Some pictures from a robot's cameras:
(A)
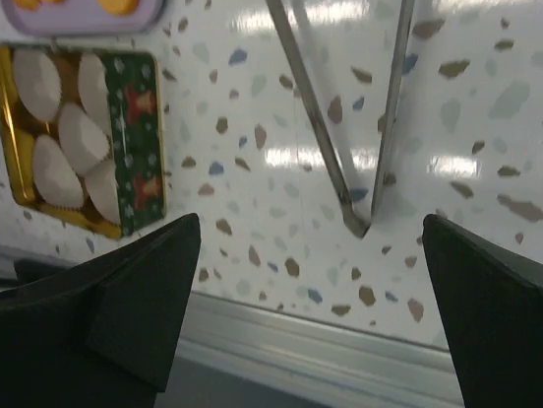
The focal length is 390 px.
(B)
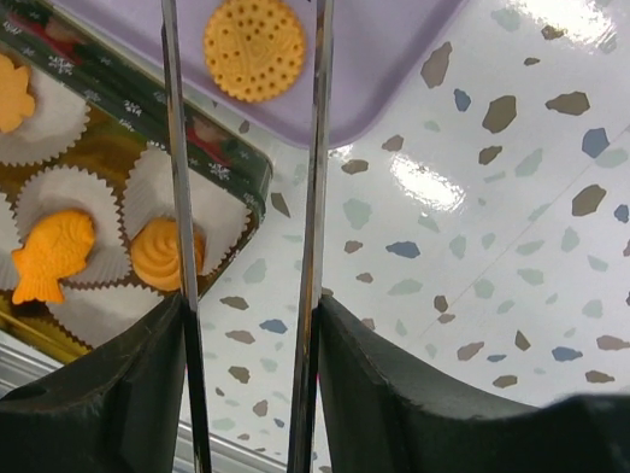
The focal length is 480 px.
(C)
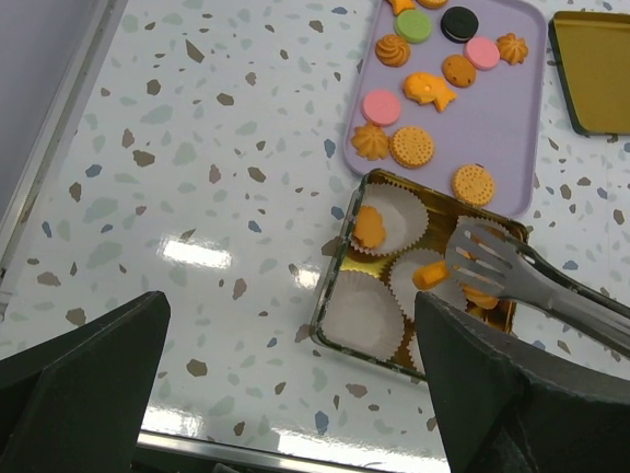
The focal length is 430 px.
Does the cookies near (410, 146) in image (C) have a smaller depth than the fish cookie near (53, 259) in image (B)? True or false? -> False
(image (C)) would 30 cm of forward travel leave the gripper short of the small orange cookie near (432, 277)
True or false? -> False
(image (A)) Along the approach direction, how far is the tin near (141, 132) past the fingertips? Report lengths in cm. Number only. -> 17.5
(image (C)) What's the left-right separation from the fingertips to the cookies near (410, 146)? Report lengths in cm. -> 11.6 right
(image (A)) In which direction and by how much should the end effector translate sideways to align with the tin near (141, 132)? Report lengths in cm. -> 15.8 left
